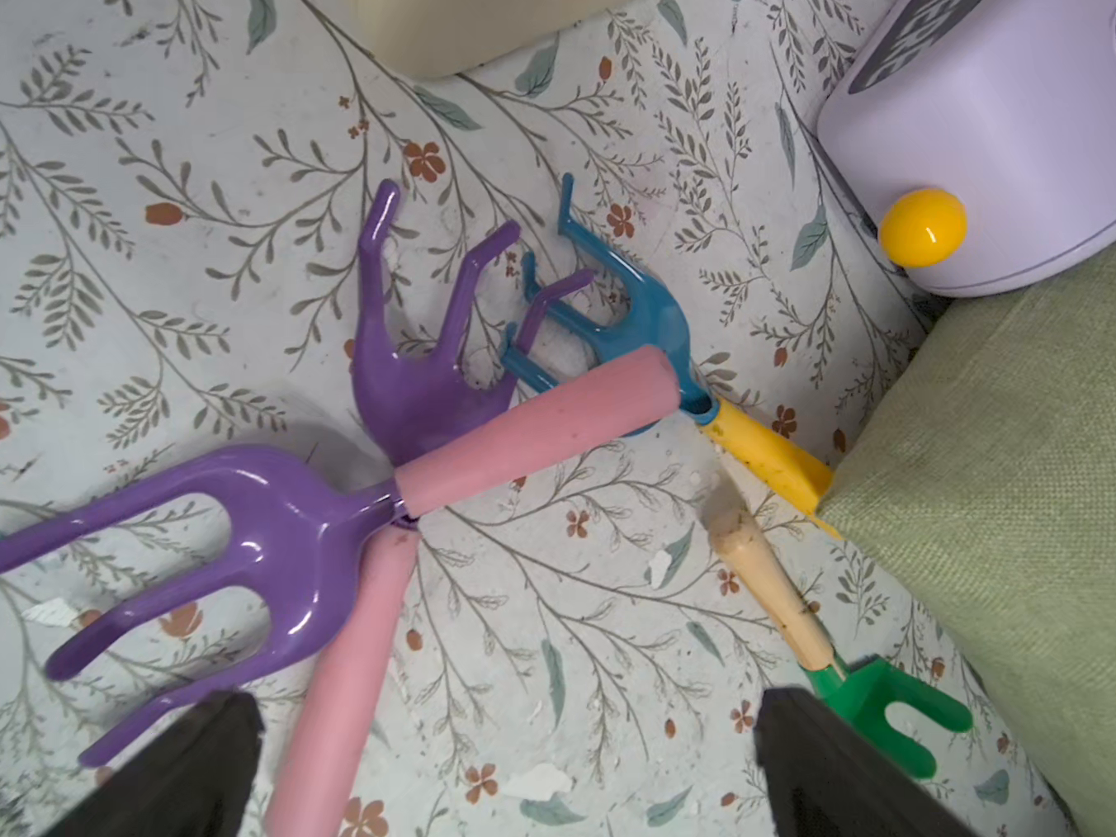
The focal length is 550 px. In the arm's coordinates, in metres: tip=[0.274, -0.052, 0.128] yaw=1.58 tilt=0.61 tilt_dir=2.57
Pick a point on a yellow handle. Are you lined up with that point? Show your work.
Yellow handle: at (788, 469)
Going straight down, the gripper lands at: (415, 573)
Error right in the image ≈ 0.168 m
Error up in the image ≈ 0.027 m
Image right, in the arm's axes = (cos(yaw), sin(yaw)) = (cos(1.58), sin(1.58)) = (-0.009, 1.000)
Image up, in the arm's axes = (-sin(yaw), cos(yaw)) = (-1.000, -0.009)
Move = error right * image right + error up * image up = 0.168 * (-0.009, 1.000) + 0.027 * (-1.000, -0.009) = (-0.029, 0.168) m
New position = tip + move = (0.274, -0.052) + (-0.029, 0.168) = (0.245, 0.116) m
Length of the move = sqrt((-0.029)^2 + 0.168^2) = 0.170 m
Lined up (within 0.02 m)? 0.170 >= 0.02, so no
